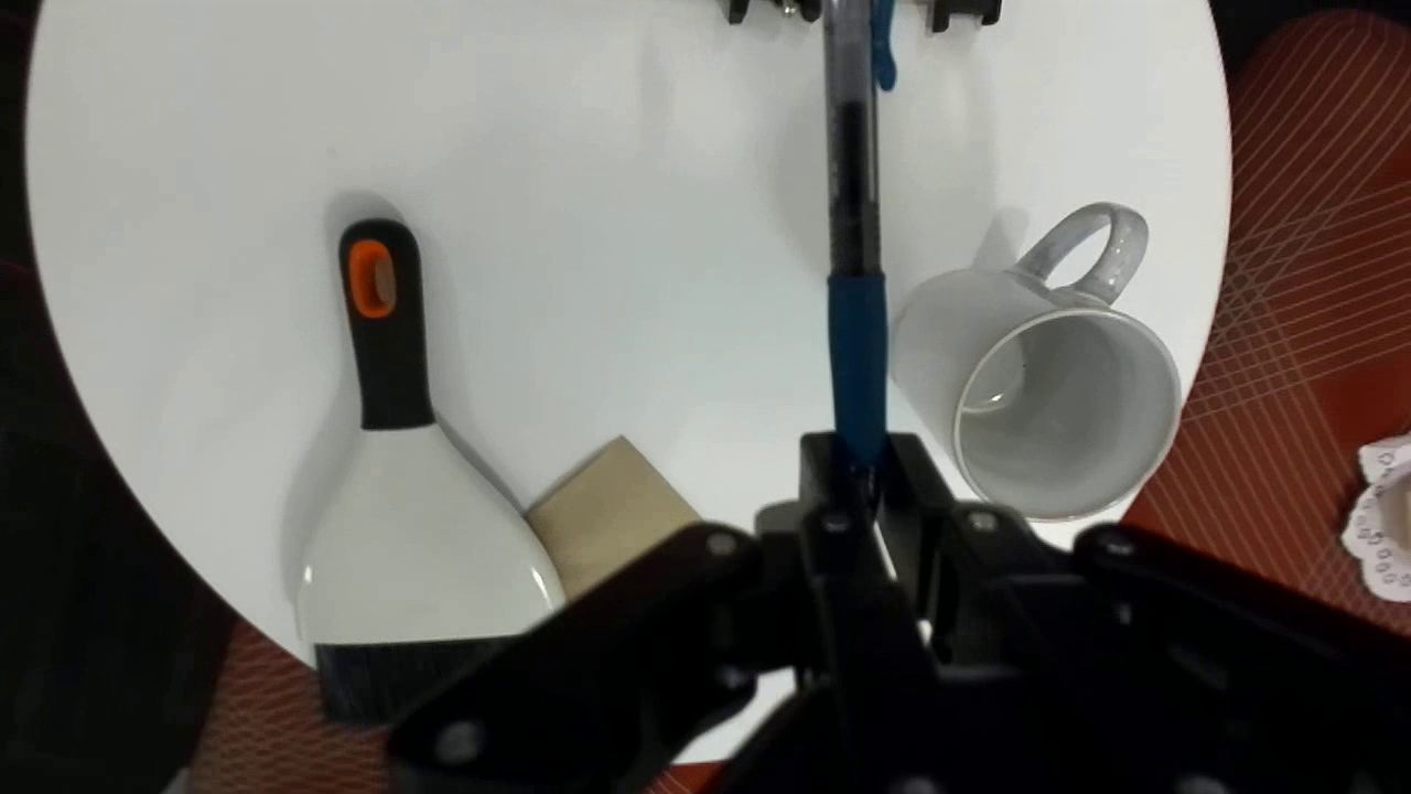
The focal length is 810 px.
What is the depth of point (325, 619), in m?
0.417
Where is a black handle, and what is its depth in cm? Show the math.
Location: (379, 257)
Edges: (375, 220), (396, 427)
Size in pixels = sqrt((396 - 375)^2 + (427 - 220)^2) = 208 px
True size ≈ 9.9 cm
Distance = focal length * true size / size in pixels = 810 * 9.9 / 208 = 38.6 cm
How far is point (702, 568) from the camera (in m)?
0.113
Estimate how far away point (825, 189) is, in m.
0.398
